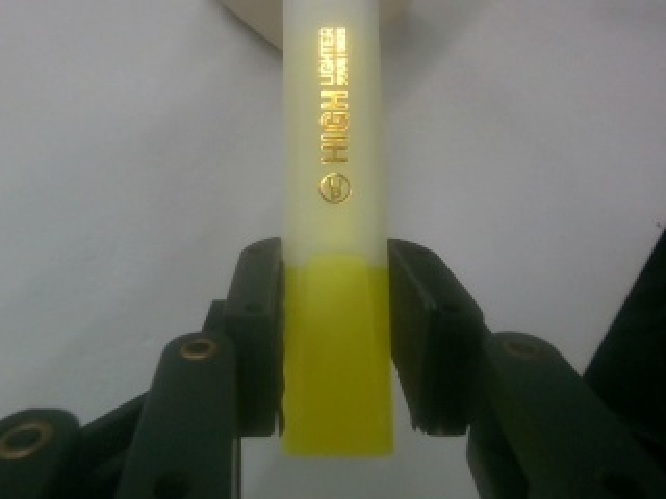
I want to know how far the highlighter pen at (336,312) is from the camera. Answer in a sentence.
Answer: It's 8 cm away.
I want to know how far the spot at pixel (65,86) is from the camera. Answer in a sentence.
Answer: It's 18 cm away.
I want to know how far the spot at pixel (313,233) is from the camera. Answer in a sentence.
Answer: It's 9 cm away.
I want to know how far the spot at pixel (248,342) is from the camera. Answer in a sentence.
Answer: It's 7 cm away.
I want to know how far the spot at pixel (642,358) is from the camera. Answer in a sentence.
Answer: It's 24 cm away.
